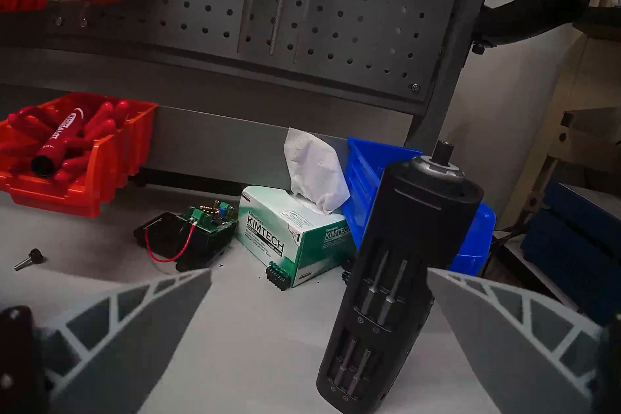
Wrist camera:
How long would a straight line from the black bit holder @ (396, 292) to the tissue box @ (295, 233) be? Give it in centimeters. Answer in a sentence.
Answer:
The real-world distance between the black bit holder @ (396, 292) and the tissue box @ (295, 233) is approximately 16.6 cm.
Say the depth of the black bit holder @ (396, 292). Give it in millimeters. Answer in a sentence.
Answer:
The camera sees the black bit holder @ (396, 292) at a depth of 191 mm.
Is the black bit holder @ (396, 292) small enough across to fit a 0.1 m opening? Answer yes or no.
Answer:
yes
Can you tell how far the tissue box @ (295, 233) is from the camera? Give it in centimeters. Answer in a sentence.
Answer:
Seen from the camera, the tissue box @ (295, 233) lies at a depth of 34.0 cm.
